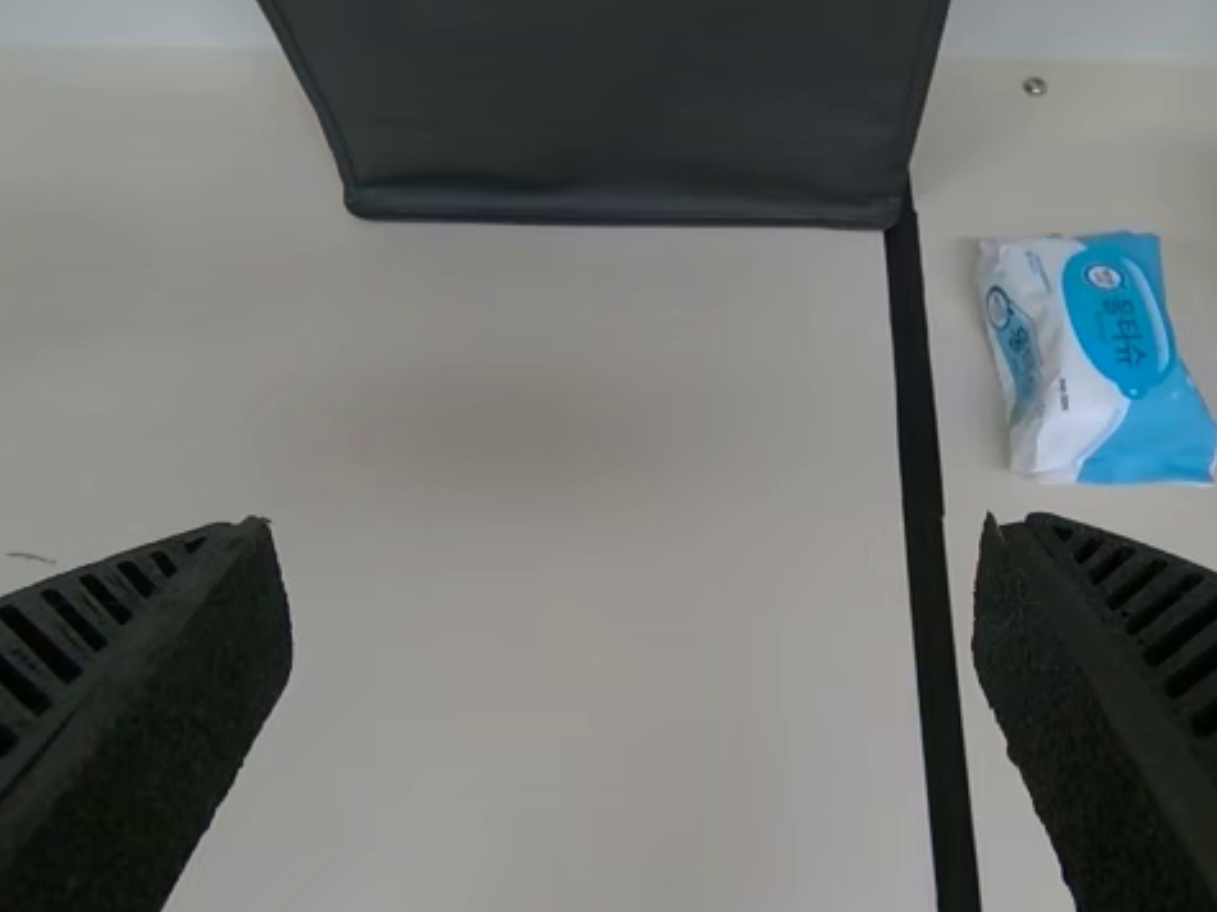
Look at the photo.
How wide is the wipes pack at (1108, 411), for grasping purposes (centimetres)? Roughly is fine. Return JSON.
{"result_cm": 8}
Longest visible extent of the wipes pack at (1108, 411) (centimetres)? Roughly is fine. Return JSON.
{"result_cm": 12}
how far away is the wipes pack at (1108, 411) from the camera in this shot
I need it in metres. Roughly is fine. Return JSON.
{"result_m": 0.44}
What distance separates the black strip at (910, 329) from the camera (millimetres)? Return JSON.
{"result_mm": 515}
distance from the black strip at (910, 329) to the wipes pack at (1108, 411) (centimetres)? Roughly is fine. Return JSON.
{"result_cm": 11}
